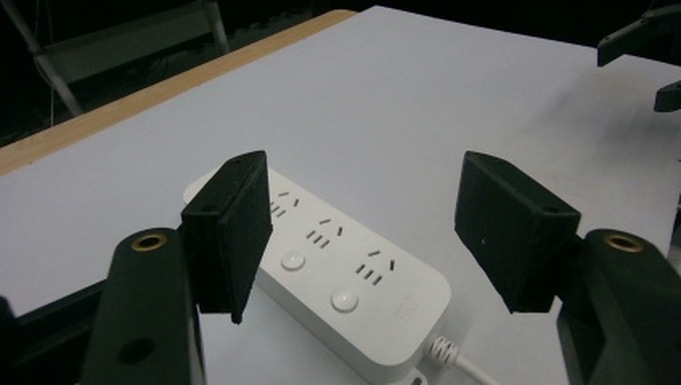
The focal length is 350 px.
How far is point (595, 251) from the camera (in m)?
0.068
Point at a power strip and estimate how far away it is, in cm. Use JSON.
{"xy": [367, 297], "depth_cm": 19.9}
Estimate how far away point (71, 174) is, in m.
0.342
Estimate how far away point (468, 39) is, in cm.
54.9
